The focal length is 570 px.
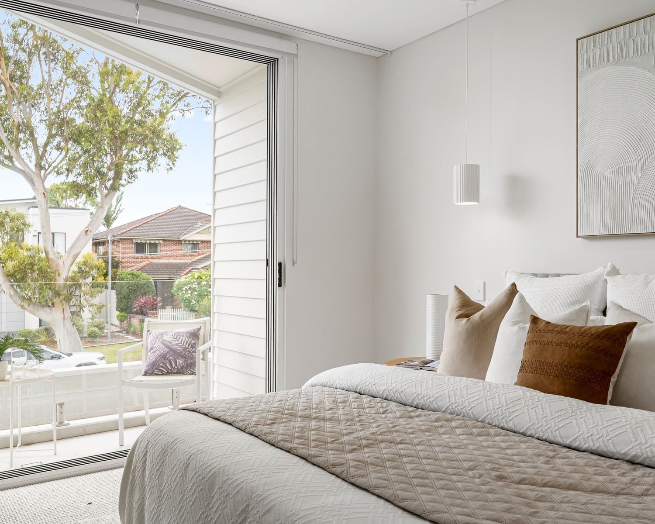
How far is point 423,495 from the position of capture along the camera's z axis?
3.71 feet

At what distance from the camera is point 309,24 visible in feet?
11.1

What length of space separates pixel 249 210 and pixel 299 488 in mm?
2928

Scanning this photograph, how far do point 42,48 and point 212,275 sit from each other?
190 centimetres

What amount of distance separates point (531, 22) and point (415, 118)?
3.01 ft

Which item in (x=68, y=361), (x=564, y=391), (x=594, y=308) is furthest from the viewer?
(x=68, y=361)

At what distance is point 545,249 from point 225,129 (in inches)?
97.7

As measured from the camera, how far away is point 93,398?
373 cm

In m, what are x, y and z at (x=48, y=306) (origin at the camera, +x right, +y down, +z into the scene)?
(-1.69, 0.27, 3.46)

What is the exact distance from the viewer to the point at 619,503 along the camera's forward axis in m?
1.10

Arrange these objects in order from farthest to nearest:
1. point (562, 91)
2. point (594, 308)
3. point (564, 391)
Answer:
point (562, 91), point (594, 308), point (564, 391)

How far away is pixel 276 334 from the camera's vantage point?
3.55 m

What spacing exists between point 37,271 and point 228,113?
5.64 ft

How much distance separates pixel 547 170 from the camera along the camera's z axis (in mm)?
2881

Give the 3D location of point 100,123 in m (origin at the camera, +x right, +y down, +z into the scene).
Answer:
(-1.54, -0.94, 3.88)

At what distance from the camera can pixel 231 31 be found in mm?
3242

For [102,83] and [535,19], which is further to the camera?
[102,83]

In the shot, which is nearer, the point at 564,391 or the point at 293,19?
the point at 564,391

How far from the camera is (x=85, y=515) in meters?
2.54

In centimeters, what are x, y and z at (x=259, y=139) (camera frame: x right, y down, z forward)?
(-46, -84, 389)

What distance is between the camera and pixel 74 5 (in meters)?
2.79

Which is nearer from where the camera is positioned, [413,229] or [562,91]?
[562,91]

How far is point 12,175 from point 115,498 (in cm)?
200
